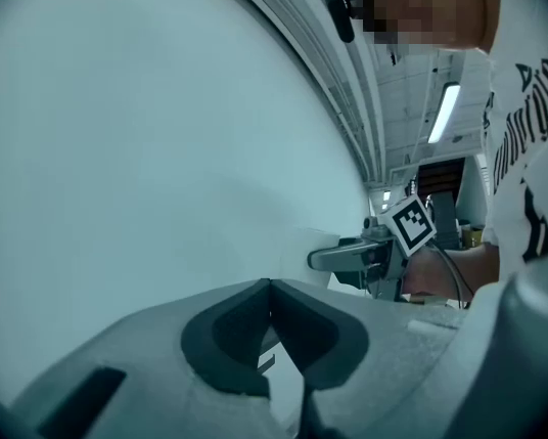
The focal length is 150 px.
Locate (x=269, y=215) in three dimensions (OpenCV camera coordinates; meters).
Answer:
(-0.013, -0.011, 0.429)

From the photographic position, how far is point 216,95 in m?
0.294

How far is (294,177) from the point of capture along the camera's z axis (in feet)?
1.875

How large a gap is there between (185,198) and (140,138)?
125mm

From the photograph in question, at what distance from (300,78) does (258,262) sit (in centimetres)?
117.5

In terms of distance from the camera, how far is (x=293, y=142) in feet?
1.967

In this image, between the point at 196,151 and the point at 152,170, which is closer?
the point at 152,170

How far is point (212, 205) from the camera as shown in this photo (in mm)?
287

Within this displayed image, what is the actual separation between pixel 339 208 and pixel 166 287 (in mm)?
1142

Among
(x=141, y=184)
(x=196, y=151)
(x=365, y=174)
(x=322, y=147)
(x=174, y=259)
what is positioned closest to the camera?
(x=141, y=184)

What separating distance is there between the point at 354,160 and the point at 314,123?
6.164ft

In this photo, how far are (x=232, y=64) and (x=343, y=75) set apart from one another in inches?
48.29

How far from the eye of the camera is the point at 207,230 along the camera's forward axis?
0.903ft

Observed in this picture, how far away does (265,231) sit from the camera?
1.340ft

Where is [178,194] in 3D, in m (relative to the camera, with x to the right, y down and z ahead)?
(-0.162, -0.040, 0.234)

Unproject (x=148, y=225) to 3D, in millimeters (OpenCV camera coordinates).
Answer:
(-188, 13, 194)

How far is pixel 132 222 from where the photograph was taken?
0.573 feet

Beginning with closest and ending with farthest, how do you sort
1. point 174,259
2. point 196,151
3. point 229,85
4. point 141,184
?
1. point 141,184
2. point 174,259
3. point 196,151
4. point 229,85

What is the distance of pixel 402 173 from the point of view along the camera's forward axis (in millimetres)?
3107

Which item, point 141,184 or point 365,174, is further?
point 365,174

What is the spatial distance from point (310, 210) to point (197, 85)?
1.915 feet

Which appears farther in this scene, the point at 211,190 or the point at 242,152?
the point at 242,152

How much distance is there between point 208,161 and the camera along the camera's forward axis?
11.08 inches
